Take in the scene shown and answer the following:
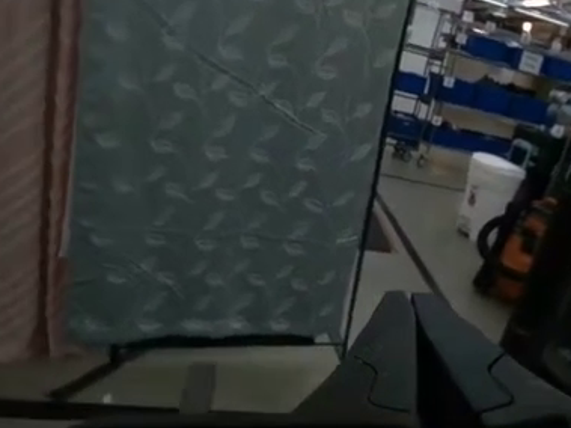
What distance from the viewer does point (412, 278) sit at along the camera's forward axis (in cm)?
268.9

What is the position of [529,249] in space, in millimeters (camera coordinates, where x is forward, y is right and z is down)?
(2433, 1299, 188)

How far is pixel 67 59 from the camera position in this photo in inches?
53.84

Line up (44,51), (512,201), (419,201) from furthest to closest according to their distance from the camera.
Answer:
(419,201) → (512,201) → (44,51)

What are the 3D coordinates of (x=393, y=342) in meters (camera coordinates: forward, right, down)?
(0.075, 0.017, 0.020)

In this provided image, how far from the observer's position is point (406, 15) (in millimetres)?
1430

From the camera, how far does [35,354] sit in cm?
163.1

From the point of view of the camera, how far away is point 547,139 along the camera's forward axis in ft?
10.696

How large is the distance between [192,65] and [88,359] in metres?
0.976

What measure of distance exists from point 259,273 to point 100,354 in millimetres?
560

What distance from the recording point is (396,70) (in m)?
1.500

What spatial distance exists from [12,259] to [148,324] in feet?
1.392

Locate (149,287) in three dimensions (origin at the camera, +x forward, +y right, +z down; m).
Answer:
(1.621, -0.418, 0.232)

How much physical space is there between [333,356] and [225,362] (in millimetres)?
409

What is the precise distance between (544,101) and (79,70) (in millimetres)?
4998

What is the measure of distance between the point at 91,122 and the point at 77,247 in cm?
36.7

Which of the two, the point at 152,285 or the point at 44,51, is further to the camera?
the point at 152,285

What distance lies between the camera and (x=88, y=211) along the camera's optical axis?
1.500m

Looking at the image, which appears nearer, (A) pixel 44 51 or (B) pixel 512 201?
(A) pixel 44 51

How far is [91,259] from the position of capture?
154.6cm

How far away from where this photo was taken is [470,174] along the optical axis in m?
3.432

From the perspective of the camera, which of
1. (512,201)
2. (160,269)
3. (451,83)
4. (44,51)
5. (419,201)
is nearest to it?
(44,51)

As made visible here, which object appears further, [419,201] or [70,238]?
[419,201]
